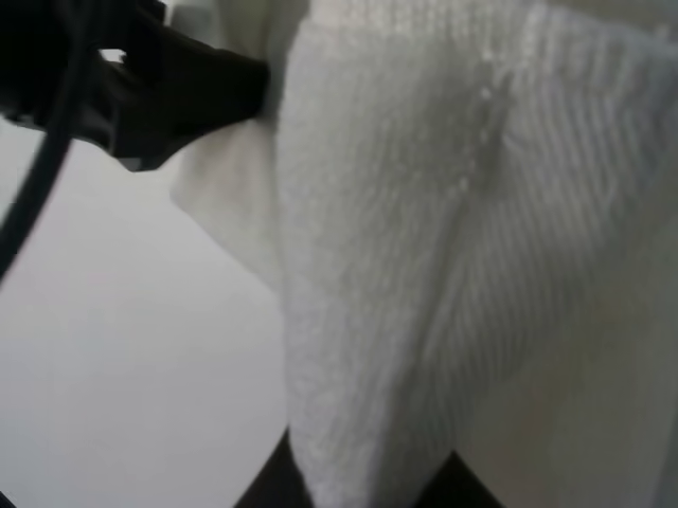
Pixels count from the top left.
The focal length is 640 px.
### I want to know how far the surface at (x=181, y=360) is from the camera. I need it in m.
I'd say 0.367 m.

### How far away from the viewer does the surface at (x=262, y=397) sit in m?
Depth: 0.316 m.

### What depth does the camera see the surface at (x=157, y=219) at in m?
I'd estimate 0.366 m.

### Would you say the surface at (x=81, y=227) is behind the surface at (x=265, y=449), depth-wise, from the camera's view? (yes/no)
yes

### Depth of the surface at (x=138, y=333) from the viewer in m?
About 0.397 m from the camera.

